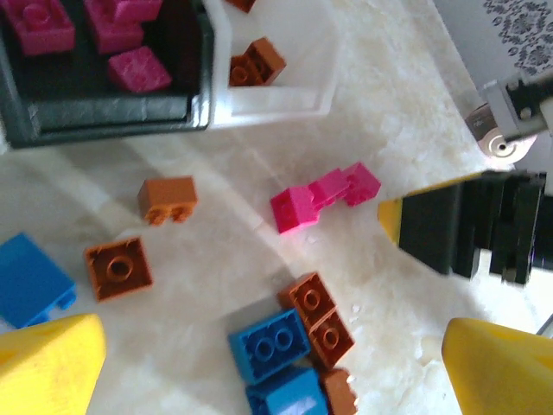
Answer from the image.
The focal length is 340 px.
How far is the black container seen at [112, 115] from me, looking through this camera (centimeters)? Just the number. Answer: 20.7
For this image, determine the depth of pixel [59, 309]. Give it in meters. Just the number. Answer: 0.195
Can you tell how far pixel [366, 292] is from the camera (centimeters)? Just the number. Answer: 31.2
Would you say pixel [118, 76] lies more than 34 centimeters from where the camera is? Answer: no
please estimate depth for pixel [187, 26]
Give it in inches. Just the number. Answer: 8.7
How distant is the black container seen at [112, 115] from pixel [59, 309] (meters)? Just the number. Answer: 0.119
